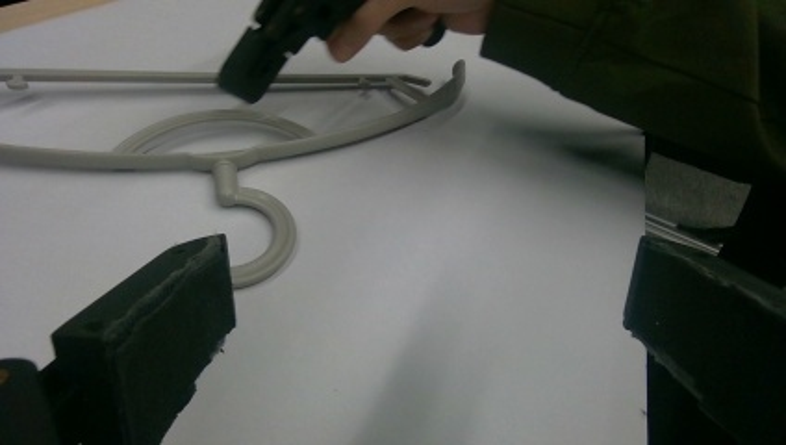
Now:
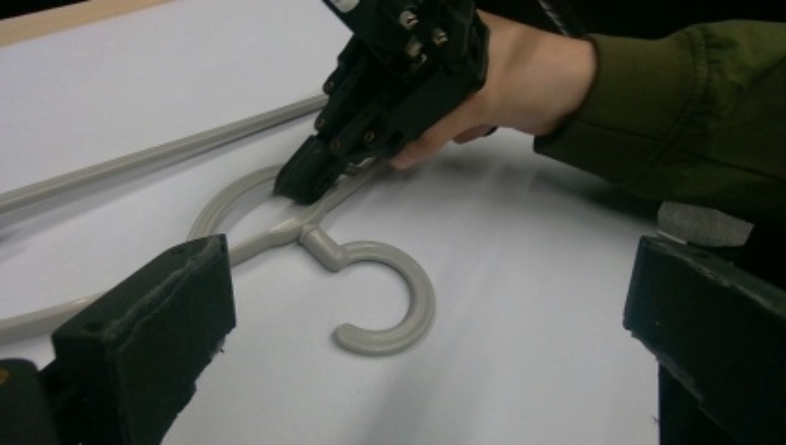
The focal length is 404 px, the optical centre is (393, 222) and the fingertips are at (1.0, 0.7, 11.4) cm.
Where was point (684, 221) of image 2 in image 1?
[672, 204]
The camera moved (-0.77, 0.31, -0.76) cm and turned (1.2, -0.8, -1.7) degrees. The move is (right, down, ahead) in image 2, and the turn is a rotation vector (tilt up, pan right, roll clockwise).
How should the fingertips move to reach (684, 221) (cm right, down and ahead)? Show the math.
In image 1: (672, 204)
Lens distortion: small
With the camera's turn undone = (672, 204) rotated by (-1.2, 0.8, 1.7) degrees = (681, 221)
Shift in x = 681 - 684 = -3 px, too small to triangulate
Estimated depth ≈ 29.0 cm
Right of the camera ≈ 21.2 cm
Down from the camera ≈ -0.1 cm
From the fingertips = (right, down, depth) - fingertips = (21.2, -0.1, 29.0) - (1.0, 0.7, 11.4) = (20.2, -0.8, 17.6) cm
Is that point where the fingertips would close? no
